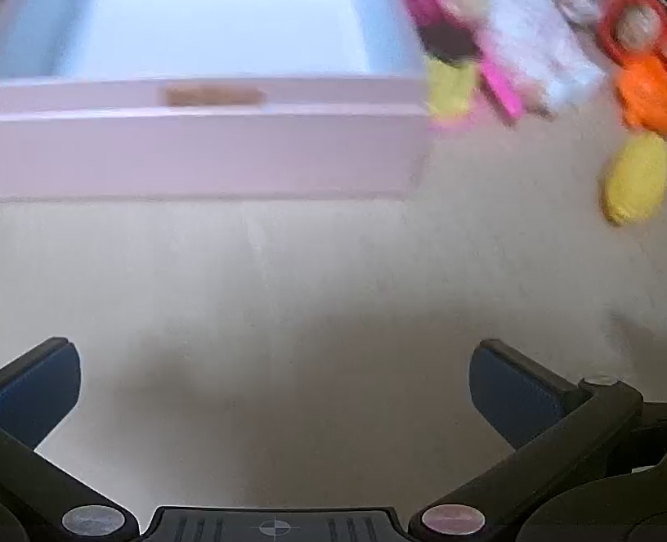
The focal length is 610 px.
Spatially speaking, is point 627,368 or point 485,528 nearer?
point 485,528

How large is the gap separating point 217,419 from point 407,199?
0.135 meters

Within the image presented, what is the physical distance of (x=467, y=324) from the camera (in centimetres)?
24.8

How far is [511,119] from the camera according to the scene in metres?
0.327

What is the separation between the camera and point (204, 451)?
205 mm

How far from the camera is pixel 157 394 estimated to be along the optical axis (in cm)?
21.5

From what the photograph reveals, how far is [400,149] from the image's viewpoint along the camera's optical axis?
0.842 feet

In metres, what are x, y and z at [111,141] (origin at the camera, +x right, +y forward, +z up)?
(-0.090, 0.234, 0.052)

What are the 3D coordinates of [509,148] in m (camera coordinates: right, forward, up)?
(0.095, 0.314, 0.063)

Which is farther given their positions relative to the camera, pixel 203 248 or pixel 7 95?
pixel 203 248

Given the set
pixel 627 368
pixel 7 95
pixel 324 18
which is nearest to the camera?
pixel 7 95

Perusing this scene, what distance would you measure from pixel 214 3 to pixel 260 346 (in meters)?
0.242

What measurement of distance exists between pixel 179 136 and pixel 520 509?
206 mm

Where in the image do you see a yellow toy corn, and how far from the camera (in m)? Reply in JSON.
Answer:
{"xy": [638, 178], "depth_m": 0.275}

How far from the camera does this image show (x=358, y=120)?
9.47 inches

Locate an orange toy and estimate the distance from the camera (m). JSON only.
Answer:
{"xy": [659, 96], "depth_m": 0.328}

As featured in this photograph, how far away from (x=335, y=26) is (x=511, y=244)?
179 mm

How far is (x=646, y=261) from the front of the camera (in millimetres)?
278

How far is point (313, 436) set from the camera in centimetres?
21.4
